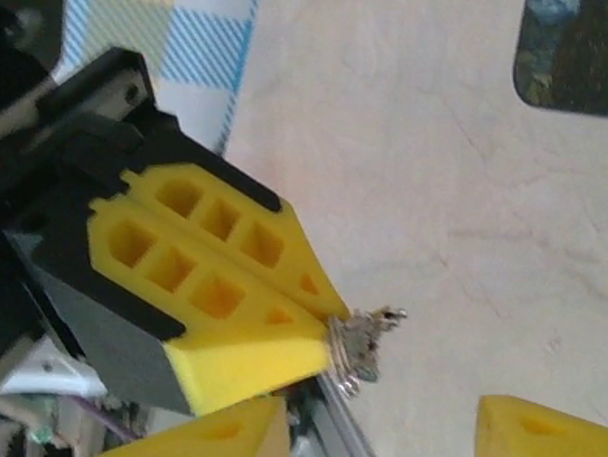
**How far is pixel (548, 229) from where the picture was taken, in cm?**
About 28.2 centimeters.

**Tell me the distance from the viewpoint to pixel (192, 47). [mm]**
Roughly 727 millimeters.

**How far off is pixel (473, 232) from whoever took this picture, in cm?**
Around 33.1 centimeters.

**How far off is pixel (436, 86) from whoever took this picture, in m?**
About 0.367 meters from the camera.

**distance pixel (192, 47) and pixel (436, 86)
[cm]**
Looks like 43.7 centimeters.

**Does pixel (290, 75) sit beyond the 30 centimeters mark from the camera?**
Yes.

